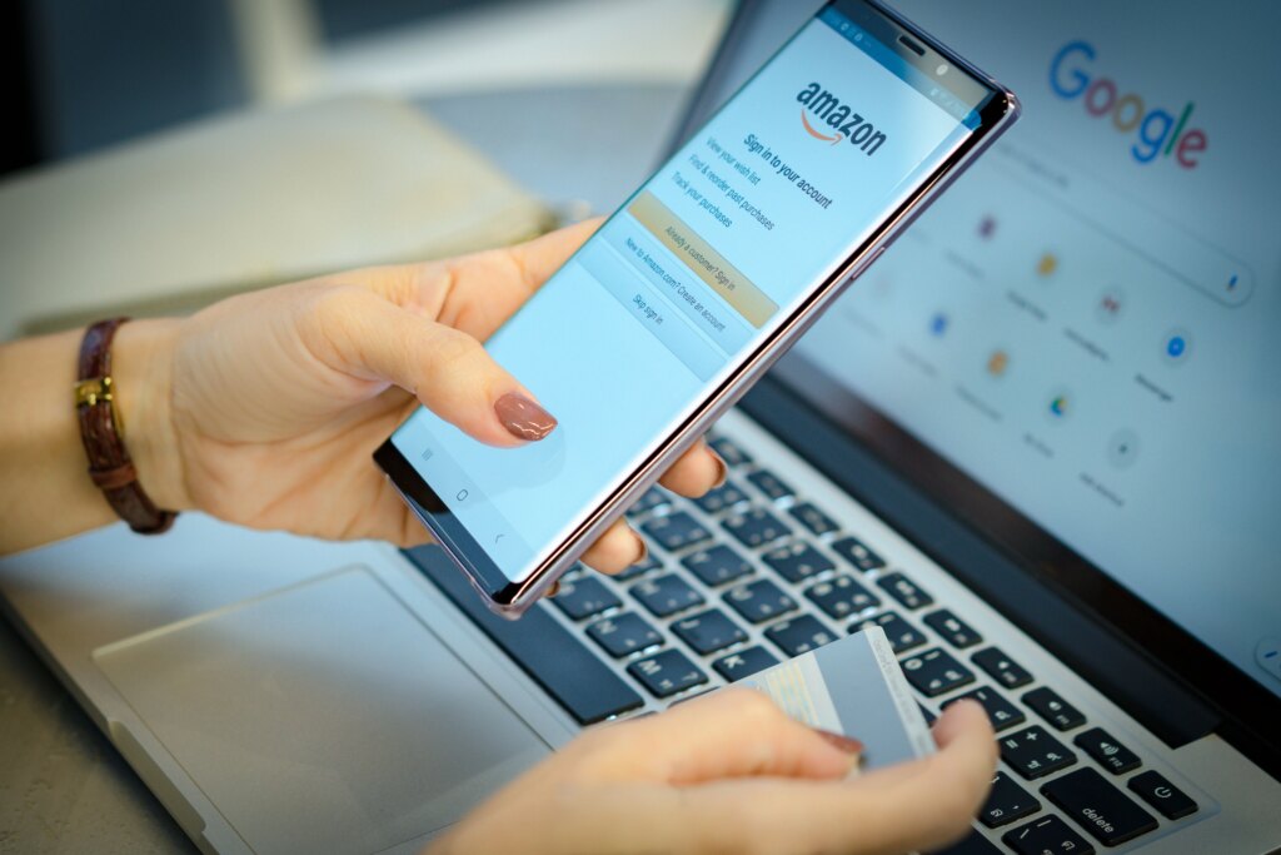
<question>Looking at the picture, what's the actual width of the bracelet located at (111, 433)?</question>
<answer>1.2 cm</answer>
<question>How far does the credit card lie from the point of view of this shot?</question>
<answer>49.2 cm</answer>
